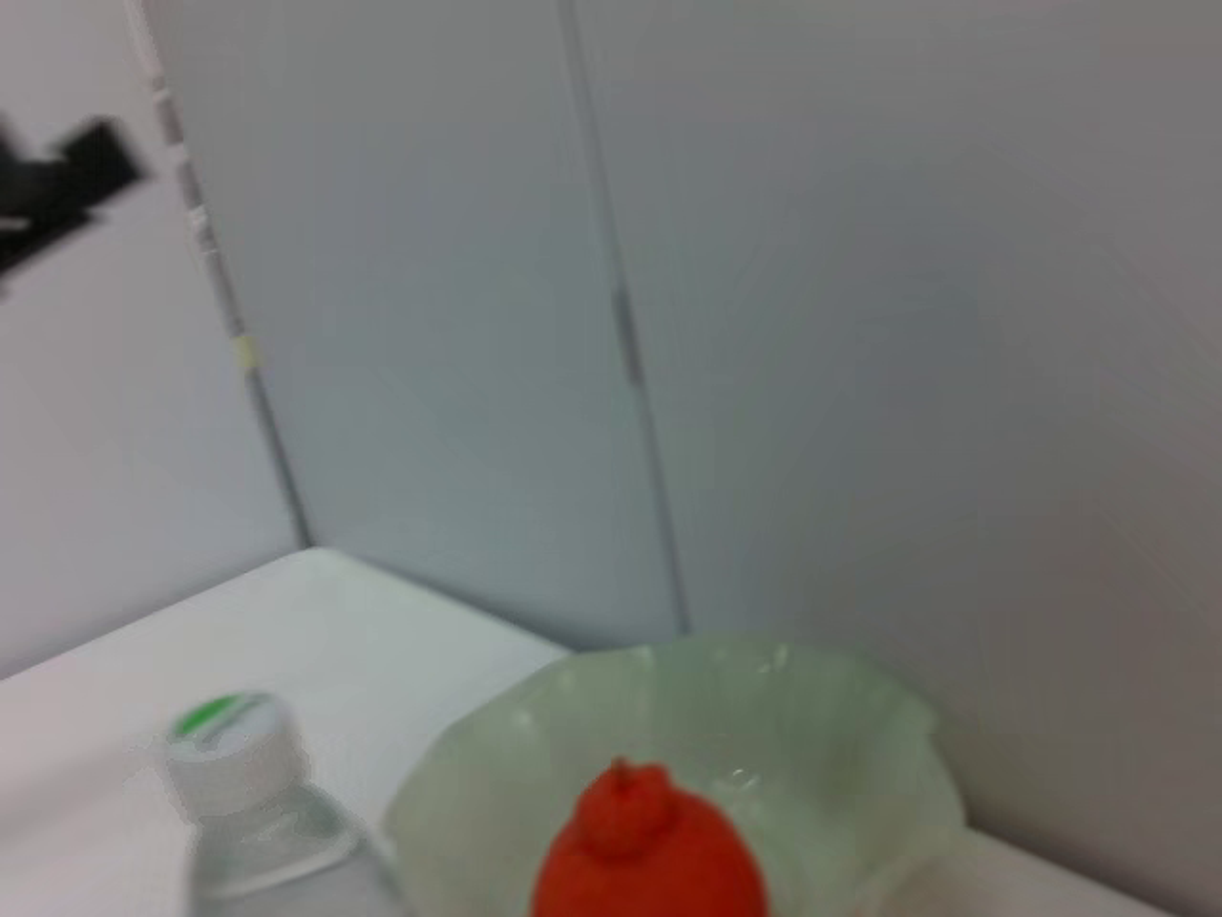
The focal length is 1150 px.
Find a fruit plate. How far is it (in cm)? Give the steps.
Pixel: (841, 765)
Endpoints: (409, 777), (948, 777)
Apparent size = 948 - 409 = 539 px
Physical size ≈ 21.0 cm
Depth = focal length * physical size / apparent size = 1150 * 21.0 / 539 = 44.8 cm
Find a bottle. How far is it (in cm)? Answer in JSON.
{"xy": [251, 803], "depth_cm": 28.9}
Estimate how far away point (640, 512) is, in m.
0.589
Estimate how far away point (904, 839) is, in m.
0.424
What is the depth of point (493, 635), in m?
0.699
